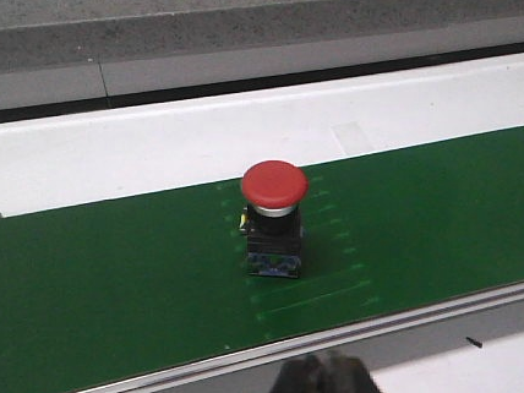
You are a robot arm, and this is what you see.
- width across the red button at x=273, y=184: 4 cm
